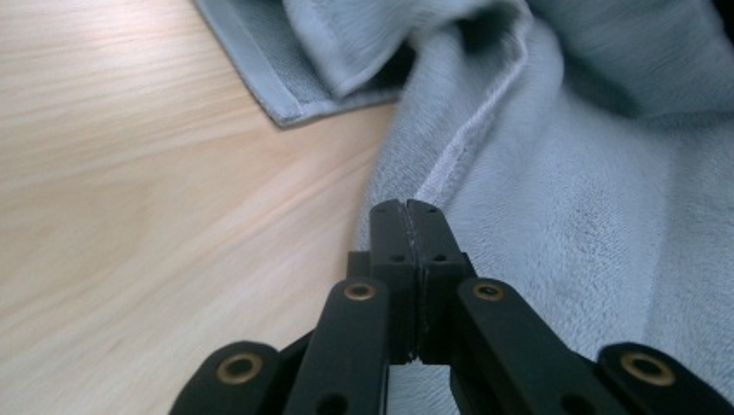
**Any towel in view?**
yes

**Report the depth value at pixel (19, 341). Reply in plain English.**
From where the picture was taken, pixel (19, 341) is about 9.7 cm away.

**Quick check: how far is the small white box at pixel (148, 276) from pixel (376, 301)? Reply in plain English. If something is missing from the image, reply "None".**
None

